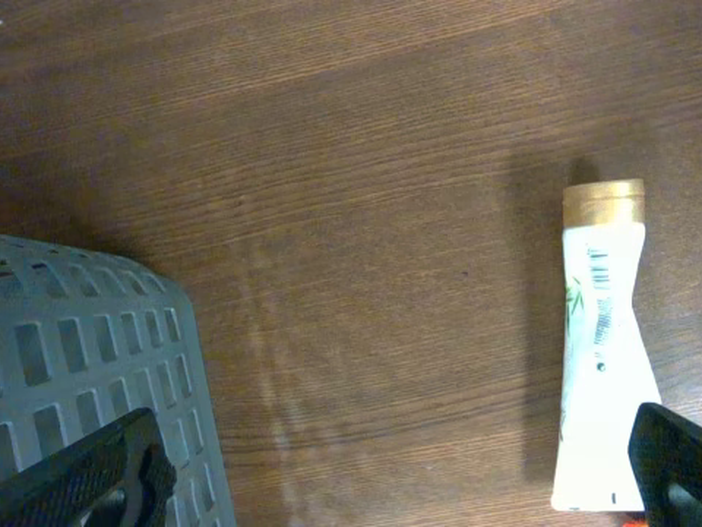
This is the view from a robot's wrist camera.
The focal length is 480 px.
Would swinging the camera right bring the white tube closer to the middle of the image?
yes
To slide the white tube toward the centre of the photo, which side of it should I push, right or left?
right
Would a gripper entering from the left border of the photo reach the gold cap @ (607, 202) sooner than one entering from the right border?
no
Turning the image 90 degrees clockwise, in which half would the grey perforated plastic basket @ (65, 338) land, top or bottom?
top
